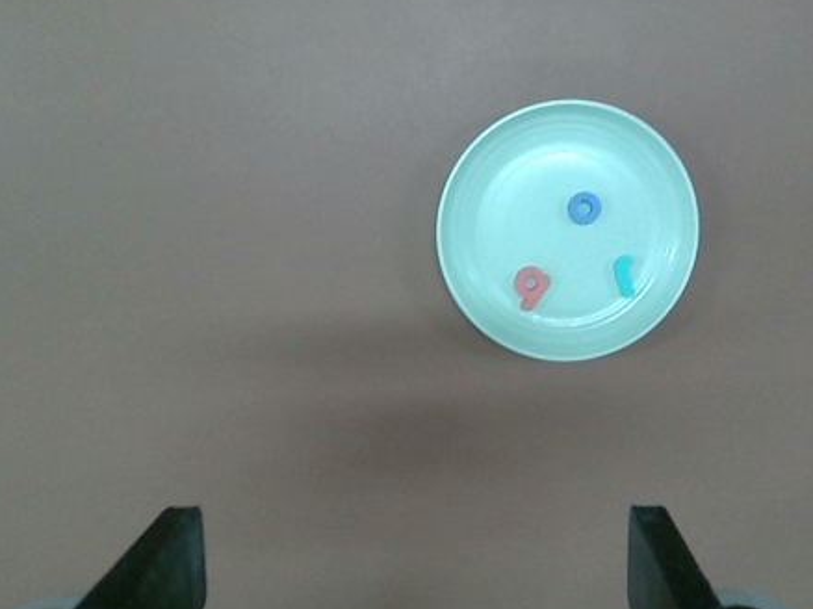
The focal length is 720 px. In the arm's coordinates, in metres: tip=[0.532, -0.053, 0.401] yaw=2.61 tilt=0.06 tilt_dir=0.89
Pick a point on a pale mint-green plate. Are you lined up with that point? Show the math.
Pale mint-green plate: pixel (613, 249)
Spot straight below the gripper: (455, 255)
Offset right in the image ~ 0.122 m
Offset up in the image ~ -0.001 m
Image right, in the arm's axes = (cos(yaw), sin(yaw)) = (cos(2.61), sin(2.61)) = (-0.862, 0.507)
Image up, in the arm's axes = (-sin(yaw), cos(yaw)) = (-0.507, -0.862)
Move = offset right * image right + offset up * image up = 0.122 * (-0.862, 0.507) + (-0.001) * (-0.507, -0.862) = (-0.105, 0.063) m
Target = tip + move = (0.532, -0.053) + (-0.105, 0.063) = (0.427, 0.010) m
Length of the move = sqrt((-0.105)**2 + 0.063**2) = 0.122 m
Lined up (within 0.02 m)? 0.122 >= 0.02, so no
